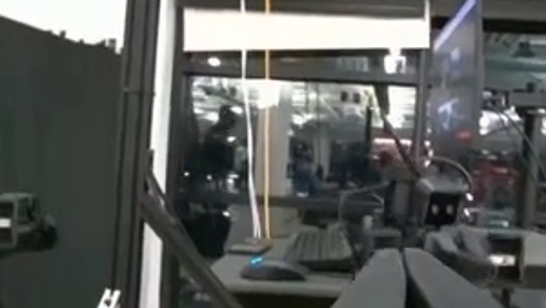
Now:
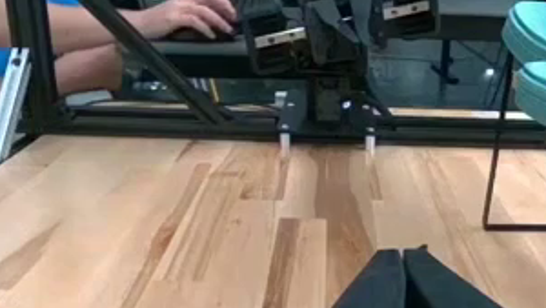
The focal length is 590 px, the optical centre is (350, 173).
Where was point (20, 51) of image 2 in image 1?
[113, 293]
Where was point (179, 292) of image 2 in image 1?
out of view
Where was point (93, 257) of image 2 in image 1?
out of view
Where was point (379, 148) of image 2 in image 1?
out of view
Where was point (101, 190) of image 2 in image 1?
out of view
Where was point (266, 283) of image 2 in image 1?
out of view
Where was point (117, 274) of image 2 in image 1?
out of view
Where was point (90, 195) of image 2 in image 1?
out of view
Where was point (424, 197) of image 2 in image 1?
out of view
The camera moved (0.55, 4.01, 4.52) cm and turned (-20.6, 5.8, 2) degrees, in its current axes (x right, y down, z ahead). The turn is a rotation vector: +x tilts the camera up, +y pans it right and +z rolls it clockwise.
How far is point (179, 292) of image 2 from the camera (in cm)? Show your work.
Same point in image 1: out of view, so can't triangulate
Depth by eye ≈ 43.1 cm
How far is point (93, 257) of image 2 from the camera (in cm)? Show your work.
Same point in image 1: out of view, so can't triangulate
Depth by eye ≈ 46.9 cm
